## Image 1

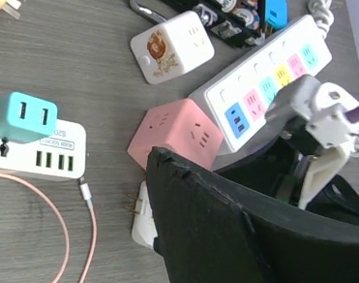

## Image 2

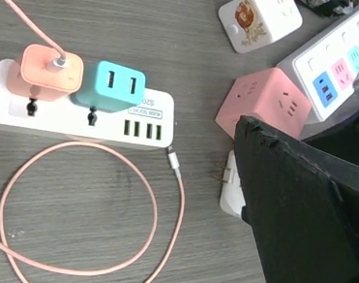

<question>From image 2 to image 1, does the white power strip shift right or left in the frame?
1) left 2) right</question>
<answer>1) left</answer>
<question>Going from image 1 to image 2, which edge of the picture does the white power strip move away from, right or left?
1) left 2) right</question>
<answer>1) left</answer>
